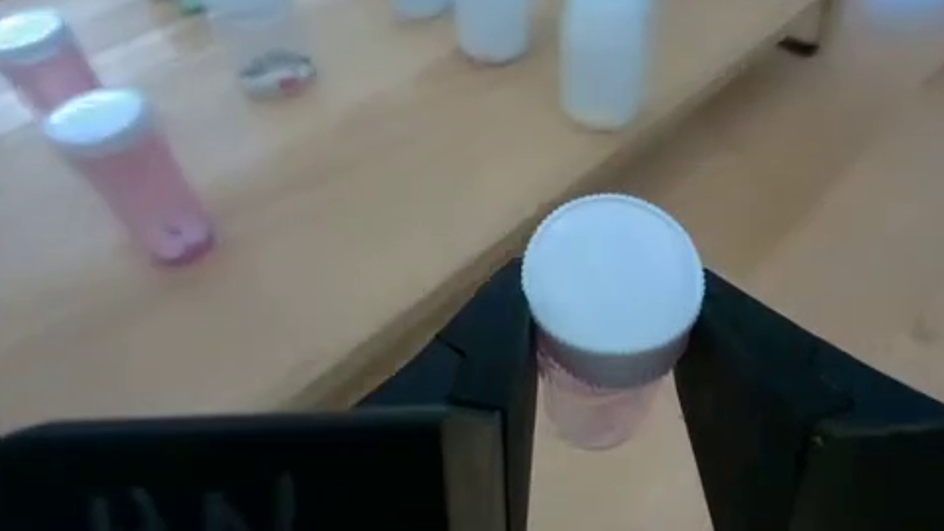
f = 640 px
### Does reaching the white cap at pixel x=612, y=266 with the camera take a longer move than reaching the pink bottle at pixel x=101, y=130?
no

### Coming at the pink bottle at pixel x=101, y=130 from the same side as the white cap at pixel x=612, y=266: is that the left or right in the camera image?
right

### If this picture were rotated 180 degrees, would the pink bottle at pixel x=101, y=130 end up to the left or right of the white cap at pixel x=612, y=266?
right

